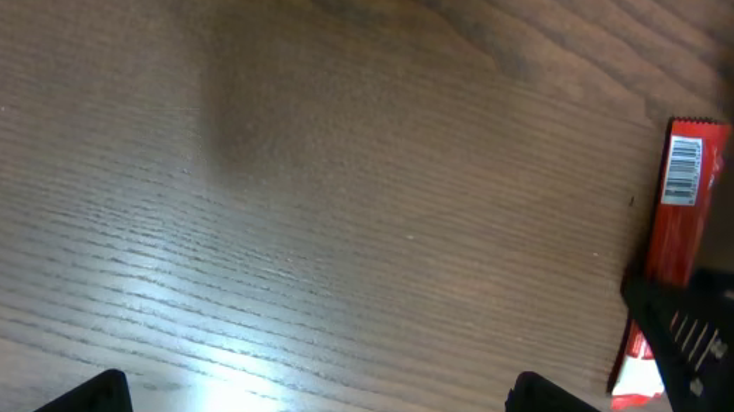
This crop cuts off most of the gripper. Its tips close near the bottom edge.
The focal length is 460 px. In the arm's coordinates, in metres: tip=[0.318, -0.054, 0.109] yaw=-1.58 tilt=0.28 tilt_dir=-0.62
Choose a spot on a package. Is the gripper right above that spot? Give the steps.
Package: pixel (698, 137)
Going straight down, the gripper lands at: (271, 251)
Gap right in the picture ≈ 0.212 m
Gap up in the picture ≈ 0.054 m
Picture right, in the arm's axes = (cos(yaw), sin(yaw)) = (cos(-1.58), sin(-1.58)) = (-0.009, -1.000)
Picture up, in the arm's axes = (-sin(yaw), cos(yaw)) = (1.000, -0.009)
Move = gap right × picture right + gap up × picture up = 0.212 × (-0.009, -1.000) + 0.054 × (1.000, -0.009) = (0.052, -0.212) m
New position = tip + move = (0.318, -0.054) + (0.052, -0.212) = (0.370, -0.266) m
Length of the move = √(0.052² + (-0.212)²) = 0.218 m
Lined up (within 0.02 m)? 0.218 ≥ 0.02, so no
